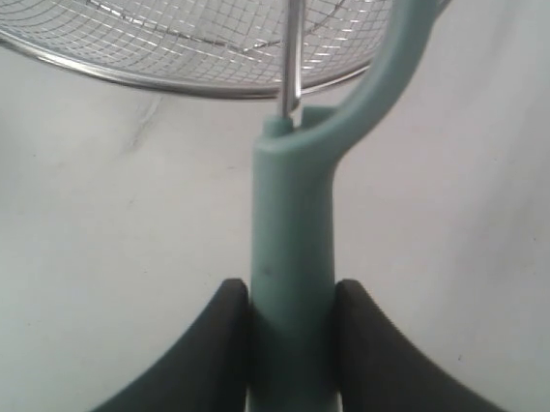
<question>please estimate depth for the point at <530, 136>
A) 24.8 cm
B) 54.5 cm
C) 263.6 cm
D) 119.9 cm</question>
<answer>A)</answer>
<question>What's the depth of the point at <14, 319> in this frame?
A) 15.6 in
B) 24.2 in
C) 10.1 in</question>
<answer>C)</answer>
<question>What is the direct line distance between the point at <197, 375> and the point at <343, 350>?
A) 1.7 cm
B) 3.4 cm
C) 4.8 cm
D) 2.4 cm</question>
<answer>B)</answer>
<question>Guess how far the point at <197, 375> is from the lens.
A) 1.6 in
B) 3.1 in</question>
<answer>B)</answer>
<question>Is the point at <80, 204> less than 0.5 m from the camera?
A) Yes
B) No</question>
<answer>A)</answer>
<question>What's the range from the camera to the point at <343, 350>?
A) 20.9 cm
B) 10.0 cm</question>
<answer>B)</answer>
